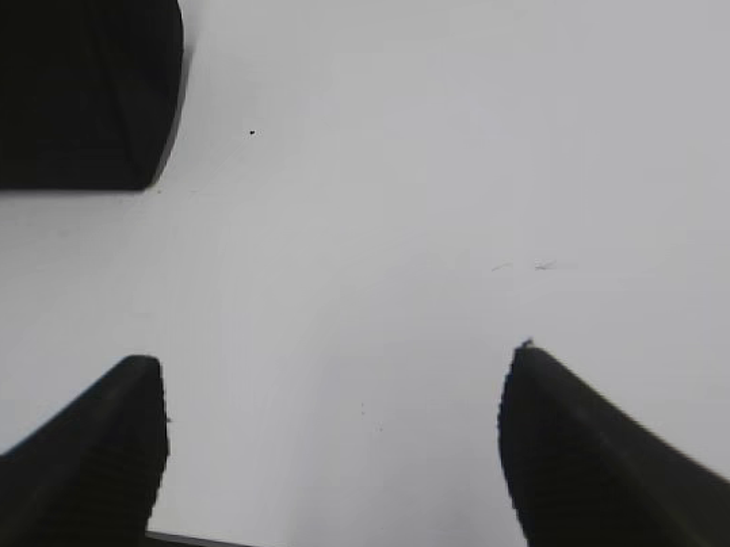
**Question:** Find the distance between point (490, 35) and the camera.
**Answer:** about 20.5 inches

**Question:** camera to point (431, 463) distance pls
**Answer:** about 13.6 inches

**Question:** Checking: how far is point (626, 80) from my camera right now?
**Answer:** about 19.8 inches

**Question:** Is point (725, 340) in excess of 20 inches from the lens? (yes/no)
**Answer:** no

